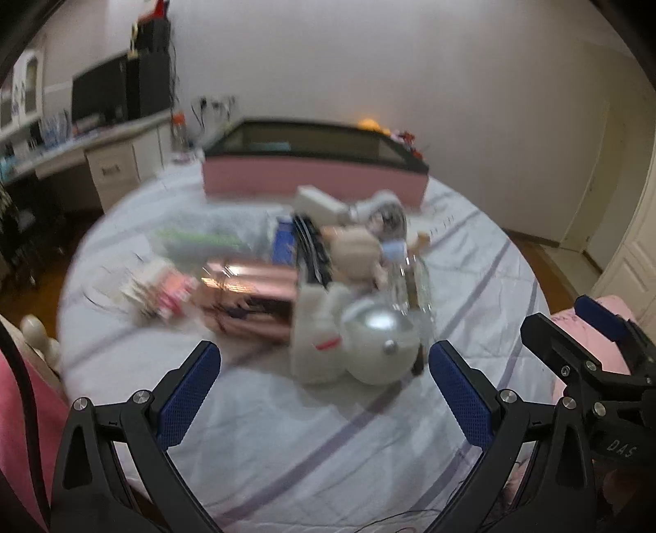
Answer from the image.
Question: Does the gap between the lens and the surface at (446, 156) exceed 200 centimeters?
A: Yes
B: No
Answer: B

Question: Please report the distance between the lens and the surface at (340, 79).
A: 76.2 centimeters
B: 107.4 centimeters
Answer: B

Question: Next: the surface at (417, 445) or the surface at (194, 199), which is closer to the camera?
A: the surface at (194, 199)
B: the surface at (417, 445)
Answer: B

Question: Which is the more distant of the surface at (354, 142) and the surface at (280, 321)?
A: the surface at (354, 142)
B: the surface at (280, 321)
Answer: A

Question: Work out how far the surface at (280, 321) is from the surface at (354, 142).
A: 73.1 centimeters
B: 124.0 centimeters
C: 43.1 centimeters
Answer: C

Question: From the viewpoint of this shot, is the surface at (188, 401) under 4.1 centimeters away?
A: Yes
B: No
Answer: B

